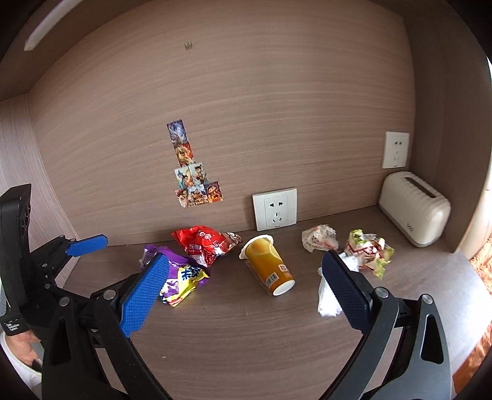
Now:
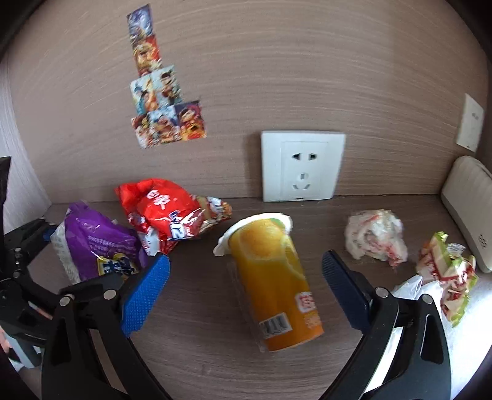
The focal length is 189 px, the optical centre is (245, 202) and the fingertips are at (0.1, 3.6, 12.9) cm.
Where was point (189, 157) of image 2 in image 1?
[212, 211]
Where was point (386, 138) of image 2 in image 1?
[326, 182]
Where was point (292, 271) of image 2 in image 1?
[275, 256]
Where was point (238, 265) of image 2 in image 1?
[251, 259]
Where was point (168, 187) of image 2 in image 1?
[207, 229]
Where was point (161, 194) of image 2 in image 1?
[206, 233]
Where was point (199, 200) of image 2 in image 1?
[223, 234]
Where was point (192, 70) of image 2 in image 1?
[213, 165]
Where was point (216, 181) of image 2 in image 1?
[229, 223]
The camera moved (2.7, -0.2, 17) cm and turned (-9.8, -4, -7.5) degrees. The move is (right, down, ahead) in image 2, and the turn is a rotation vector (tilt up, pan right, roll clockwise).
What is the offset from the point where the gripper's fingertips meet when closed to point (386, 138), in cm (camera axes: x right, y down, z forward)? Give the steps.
Match in image 1: (326, 182)
Lens distortion: too large to triangulate
Depth by eye ≈ 16.0 cm
Right of the camera ≈ 15.9 cm
Down from the camera ≈ -7.2 cm
From the fingertips = (right, down, depth) - fingertips = (15.9, -7.2, 16.0) - (0.1, 3.6, 12.9) = (15.8, -10.8, 3.1) cm
Would the fingertips close on that exact spot? no
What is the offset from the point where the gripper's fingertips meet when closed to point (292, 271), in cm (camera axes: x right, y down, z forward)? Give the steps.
Match in image 1: (275, 256)
Lens distortion: small
Without the rotation = (275, 256) rotated by (9.8, 4, 7.5) degrees = (282, 227)
Parallax in y = 227 - 271 = -44 px
Pixels from centre = 227 - 202 = 25 px
Depth = (focal length · move down - pixels from centre · move ahead) / parallax = (189 · (-0.2) - 25 · 17) / (-44) = (-37.8 - 425) / (-44) = -462.8 / (-44) = 10.5 cm
Right of the camera ≈ 2.8 cm
Down from the camera ≈ 4.1 cm
From the fingertips = (right, down, depth) - fingertips = (2.8, 4.1, 10.5) - (0.1, 3.6, 12.9) = (2.7, 0.5, -2.4) cm
Would the fingertips close on that exact spot? maybe
